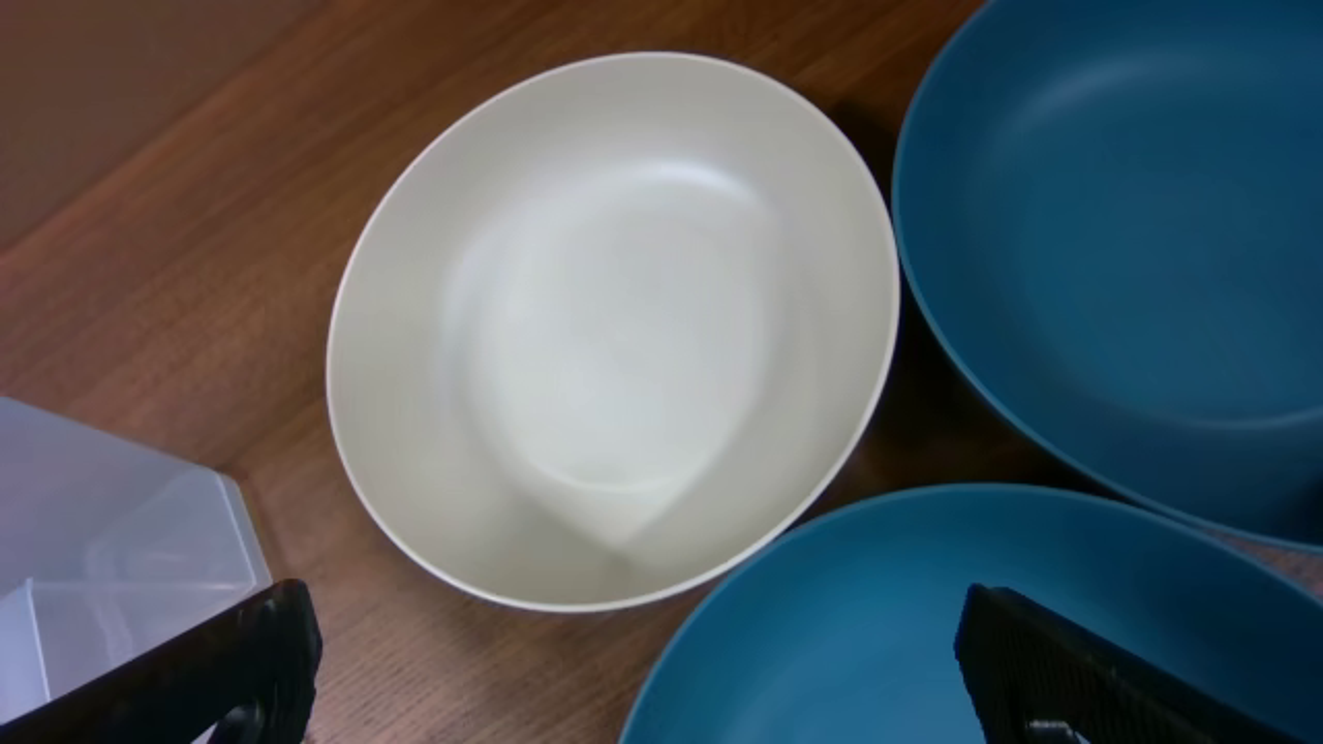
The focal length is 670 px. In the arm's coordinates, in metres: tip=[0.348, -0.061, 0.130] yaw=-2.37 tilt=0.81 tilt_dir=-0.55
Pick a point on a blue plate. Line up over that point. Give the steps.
Blue plate: at (811, 658)
Spot straight below the gripper: (746, 615)
Gap right in the image ≈ 0.016 m
Gap up in the image ≈ -0.013 m
Image right, in the arm's axes = (cos(yaw), sin(yaw)) = (cos(-2.37), sin(-2.37)) = (-0.717, -0.697)
Image up, in the arm's axes = (-sin(yaw), cos(yaw)) = (0.697, -0.717)
Move = gap right * image right + gap up * image up = 0.016 * (-0.717, -0.697) + (-0.013) * (0.697, -0.717) = (-0.021, -0.002) m
New position = tip + move = (0.348, -0.061) + (-0.021, -0.002) = (0.327, -0.063) m
Distance to move = sqrt((-0.021)^2 + (-0.002)^2) = 0.021 m
Lined up before moving (within 0.02 m)? 0.021 >= 0.02, so no
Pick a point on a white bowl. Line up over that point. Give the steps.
White bowl: at (617, 302)
Spot straight below the gripper: (746, 615)
Gap right in the image ≈ -0.054 m
Gap up in the image ≈ 0.121 m
Image right, in the arm's axes = (cos(yaw), sin(yaw)) = (cos(-2.37), sin(-2.37)) = (-0.717, -0.697)
Image up, in the arm's axes = (-sin(yaw), cos(yaw)) = (0.697, -0.717)
Move = gap right * image right + gap up * image up = -0.054 * (-0.717, -0.697) + 0.121 * (0.697, -0.717) = (0.123, -0.049) m
New position = tip + move = (0.348, -0.061) + (0.123, -0.049) = (0.471, -0.110) m
Distance to move = sqrt(0.123^2 + (-0.049)^2) = 0.132 m
Lined up before moving (within 0.02 m)? 0.132 >= 0.02, so no
